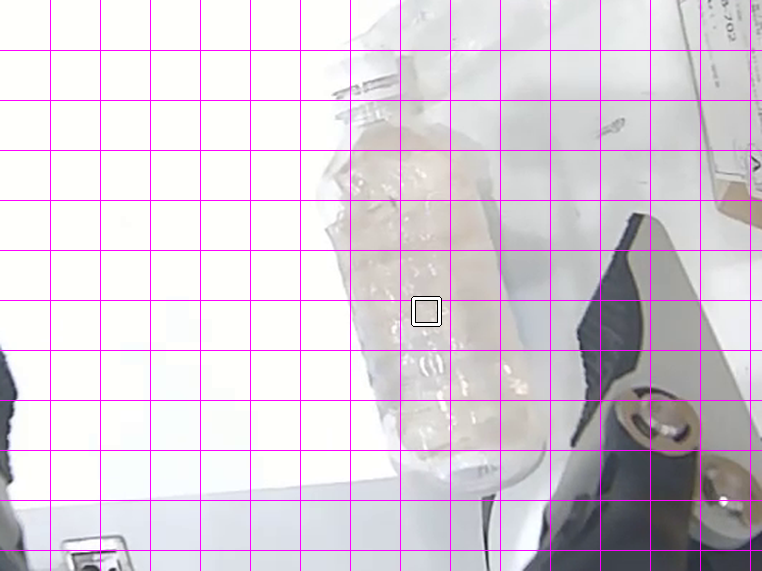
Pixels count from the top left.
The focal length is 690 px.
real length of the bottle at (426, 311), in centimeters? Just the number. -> 18.8
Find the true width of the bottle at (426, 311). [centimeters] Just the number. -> 6.4
